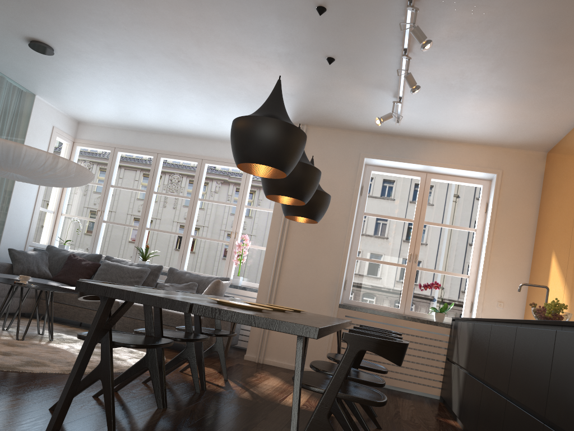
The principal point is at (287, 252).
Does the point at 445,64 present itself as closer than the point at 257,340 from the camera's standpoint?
Yes

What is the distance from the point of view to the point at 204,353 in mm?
4176

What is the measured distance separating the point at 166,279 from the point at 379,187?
53070 mm

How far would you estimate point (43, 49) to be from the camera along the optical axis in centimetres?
496

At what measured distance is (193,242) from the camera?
63.6 m

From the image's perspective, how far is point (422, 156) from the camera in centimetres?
553

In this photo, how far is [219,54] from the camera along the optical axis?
443 cm

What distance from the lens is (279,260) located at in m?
5.64

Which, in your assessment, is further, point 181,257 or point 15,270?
point 181,257

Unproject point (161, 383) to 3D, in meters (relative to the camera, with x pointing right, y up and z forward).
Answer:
(-0.75, -0.78, 2.97)

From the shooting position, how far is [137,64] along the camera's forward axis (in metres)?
4.97

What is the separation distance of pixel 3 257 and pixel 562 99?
6553 mm

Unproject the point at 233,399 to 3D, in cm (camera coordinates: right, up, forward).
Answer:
(-38, -103, 349)

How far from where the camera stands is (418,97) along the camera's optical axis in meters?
4.55

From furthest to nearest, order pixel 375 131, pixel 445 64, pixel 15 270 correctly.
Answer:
1. pixel 15 270
2. pixel 375 131
3. pixel 445 64

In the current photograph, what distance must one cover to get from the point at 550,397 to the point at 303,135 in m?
1.67

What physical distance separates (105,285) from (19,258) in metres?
4.69

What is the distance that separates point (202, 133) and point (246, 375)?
3699mm

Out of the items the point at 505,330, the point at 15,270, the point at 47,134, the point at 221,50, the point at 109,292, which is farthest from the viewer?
the point at 47,134

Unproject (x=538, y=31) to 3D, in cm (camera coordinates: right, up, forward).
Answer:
(166, 146, 326)

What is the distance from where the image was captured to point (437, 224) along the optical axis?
222 inches

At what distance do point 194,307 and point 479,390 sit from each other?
2.31m

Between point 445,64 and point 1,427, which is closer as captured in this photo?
point 1,427
